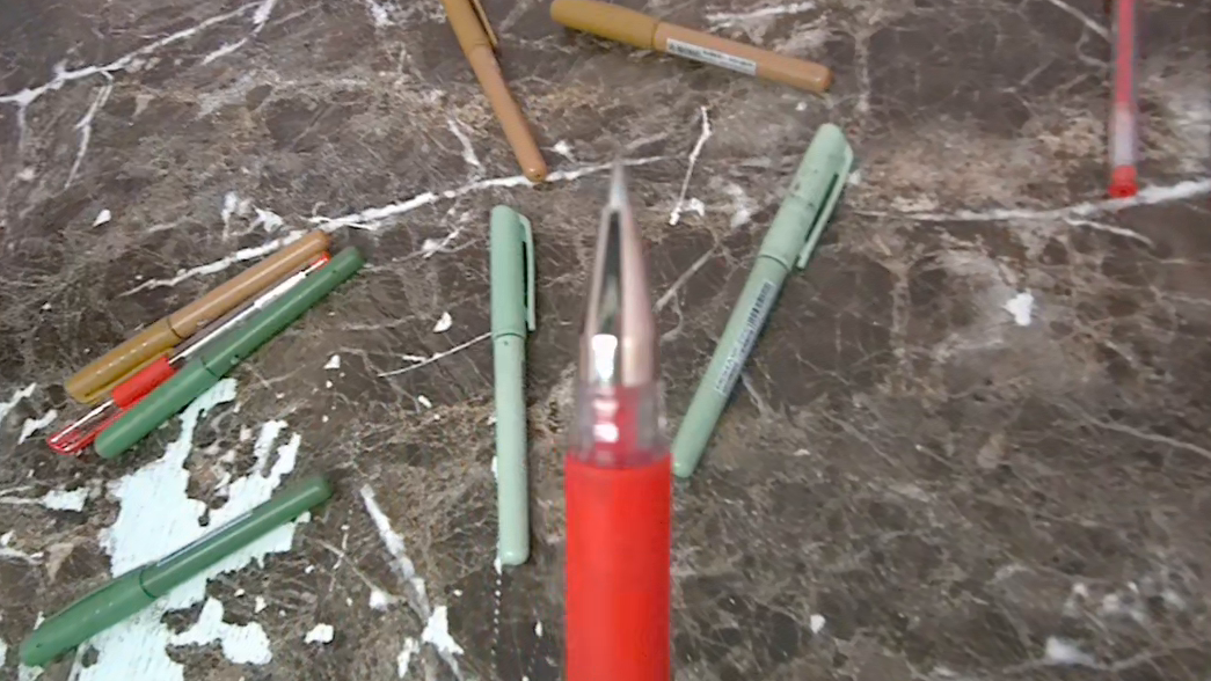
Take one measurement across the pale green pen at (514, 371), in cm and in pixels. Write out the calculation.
True size ≈ 13.4 cm
Opposite edges: (511, 208), (518, 564)
Size in the image = √((518 - 511)² + (564 - 208)²) = 356 px
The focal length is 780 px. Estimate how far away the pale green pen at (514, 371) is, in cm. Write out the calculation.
Distance from the camera = focal length · true size / size in the image = 780 · 13.4 / 356 = 29.4 cm
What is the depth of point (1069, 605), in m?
0.223
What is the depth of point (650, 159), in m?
0.331
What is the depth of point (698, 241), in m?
0.308
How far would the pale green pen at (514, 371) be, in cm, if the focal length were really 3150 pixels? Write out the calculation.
Distance from the camera = focal length · true size / size in the image = 3150 · 13.4 / 356 = 118.6 cm
